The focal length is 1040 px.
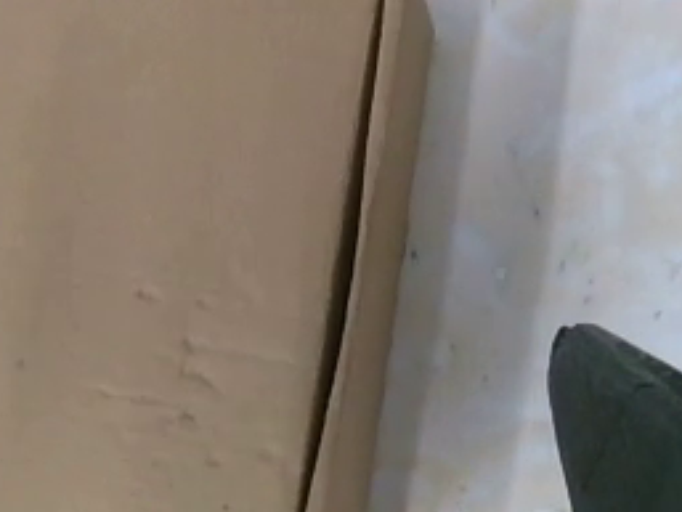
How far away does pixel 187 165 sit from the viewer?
27.3 cm

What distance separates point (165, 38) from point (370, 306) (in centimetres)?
9.1

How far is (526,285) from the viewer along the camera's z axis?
31.0 cm

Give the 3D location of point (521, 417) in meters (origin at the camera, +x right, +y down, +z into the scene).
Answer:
(0.051, 0.046, 0.305)

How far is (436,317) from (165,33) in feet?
0.377

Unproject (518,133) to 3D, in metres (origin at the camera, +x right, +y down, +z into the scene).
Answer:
(0.053, -0.037, 0.316)

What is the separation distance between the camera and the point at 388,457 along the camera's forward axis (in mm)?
313

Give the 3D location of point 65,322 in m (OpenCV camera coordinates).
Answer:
(-0.074, 0.018, 0.275)

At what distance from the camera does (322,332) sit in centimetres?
26.0

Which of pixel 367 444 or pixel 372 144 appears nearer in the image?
pixel 372 144

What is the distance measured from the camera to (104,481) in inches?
10.50

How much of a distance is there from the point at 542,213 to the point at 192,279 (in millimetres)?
108

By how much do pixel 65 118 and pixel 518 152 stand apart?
13.4 centimetres

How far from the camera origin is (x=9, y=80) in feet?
0.948

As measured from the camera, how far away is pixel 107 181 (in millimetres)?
278

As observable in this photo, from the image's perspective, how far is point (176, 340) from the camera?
26.8cm

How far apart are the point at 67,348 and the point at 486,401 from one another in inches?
4.77

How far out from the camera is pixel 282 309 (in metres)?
0.263

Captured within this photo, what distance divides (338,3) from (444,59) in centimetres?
6.4
